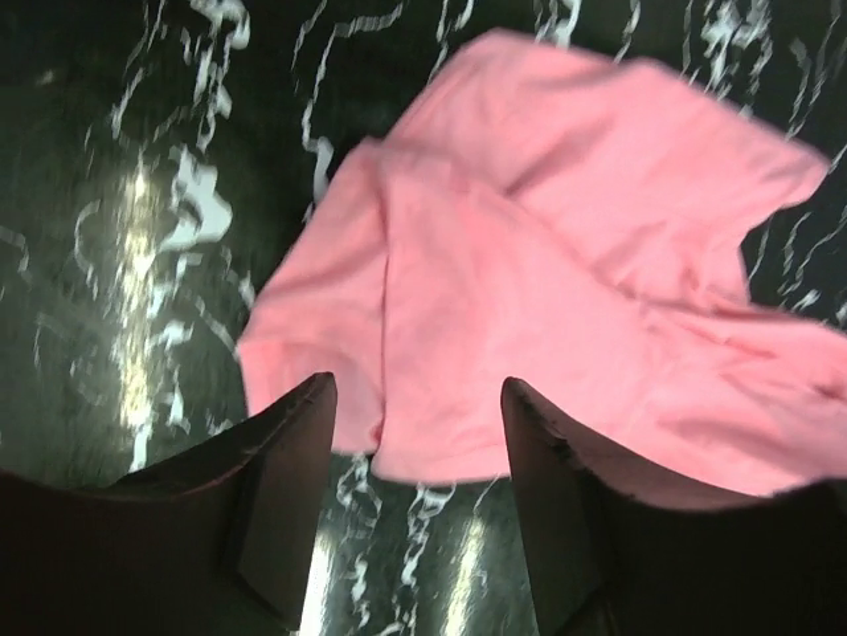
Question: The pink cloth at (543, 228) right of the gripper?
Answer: yes

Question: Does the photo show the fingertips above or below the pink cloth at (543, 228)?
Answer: below

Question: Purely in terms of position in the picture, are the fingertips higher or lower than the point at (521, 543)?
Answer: higher

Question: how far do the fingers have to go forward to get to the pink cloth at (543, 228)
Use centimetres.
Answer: 13.9 centimetres

